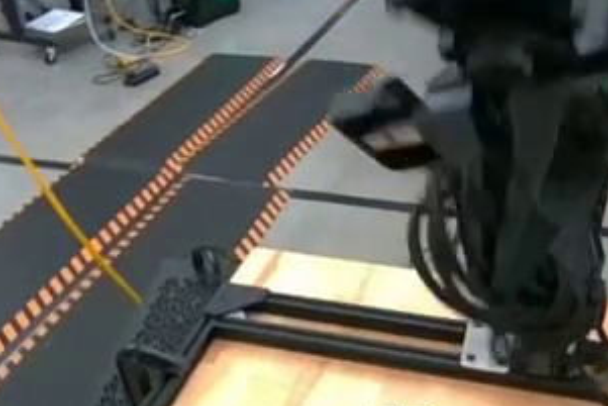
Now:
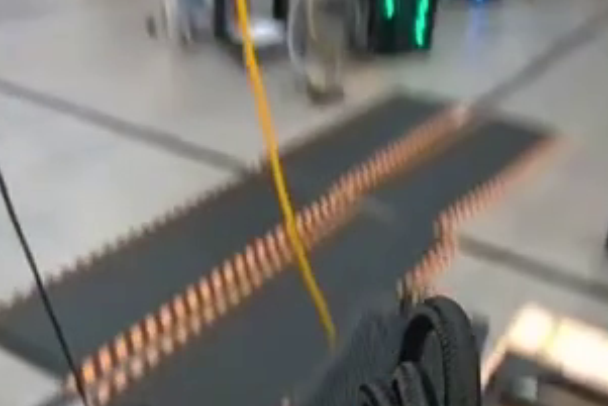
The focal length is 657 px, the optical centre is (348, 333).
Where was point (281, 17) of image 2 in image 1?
[78, 1]
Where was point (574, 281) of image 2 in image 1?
[401, 208]
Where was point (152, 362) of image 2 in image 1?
[2, 376]
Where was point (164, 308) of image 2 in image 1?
[8, 322]
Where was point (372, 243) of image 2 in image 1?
[206, 213]
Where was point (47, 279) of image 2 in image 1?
out of view
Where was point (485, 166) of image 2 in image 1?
[307, 115]
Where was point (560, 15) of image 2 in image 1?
out of view
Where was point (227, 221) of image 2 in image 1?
[57, 222]
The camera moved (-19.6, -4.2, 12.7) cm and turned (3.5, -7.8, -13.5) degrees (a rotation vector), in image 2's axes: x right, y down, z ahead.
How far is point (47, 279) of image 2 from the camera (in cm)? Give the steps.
In image 1: out of view, so can't triangulate
Depth by eye ≈ 220.5 cm
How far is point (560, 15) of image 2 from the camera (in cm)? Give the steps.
In image 1: out of view, so can't triangulate
Depth by eye ≈ 571.4 cm
